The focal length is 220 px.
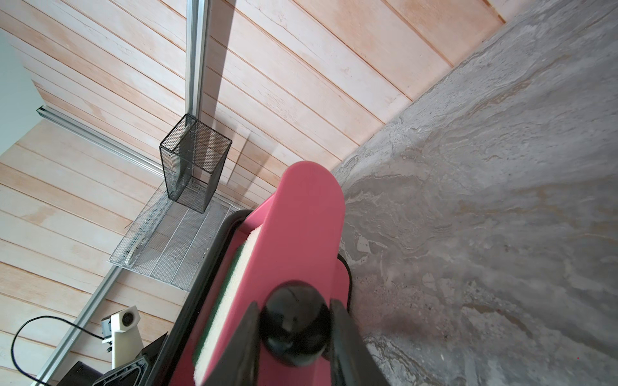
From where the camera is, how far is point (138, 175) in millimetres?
877

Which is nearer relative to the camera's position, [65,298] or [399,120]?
[399,120]

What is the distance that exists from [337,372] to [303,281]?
0.040 meters

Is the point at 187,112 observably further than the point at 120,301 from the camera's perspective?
No

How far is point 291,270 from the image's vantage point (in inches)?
4.25

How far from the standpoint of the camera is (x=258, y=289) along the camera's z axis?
0.101 m

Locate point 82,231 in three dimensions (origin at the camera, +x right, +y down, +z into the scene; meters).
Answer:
(-0.745, 0.135, 0.752)

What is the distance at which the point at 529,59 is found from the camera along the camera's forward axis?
20.3 cm

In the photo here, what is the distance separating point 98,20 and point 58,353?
85.0 centimetres

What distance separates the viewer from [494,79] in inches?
9.02

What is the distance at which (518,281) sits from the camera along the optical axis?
0.144 metres

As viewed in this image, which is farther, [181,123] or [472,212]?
[181,123]

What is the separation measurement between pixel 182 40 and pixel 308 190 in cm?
52.0

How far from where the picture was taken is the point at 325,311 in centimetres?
8.8

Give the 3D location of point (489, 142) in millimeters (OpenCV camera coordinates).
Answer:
(183, -43, 205)

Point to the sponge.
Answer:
[233,287]

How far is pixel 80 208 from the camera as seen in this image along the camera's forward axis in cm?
77.3

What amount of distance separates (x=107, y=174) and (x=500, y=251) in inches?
44.25
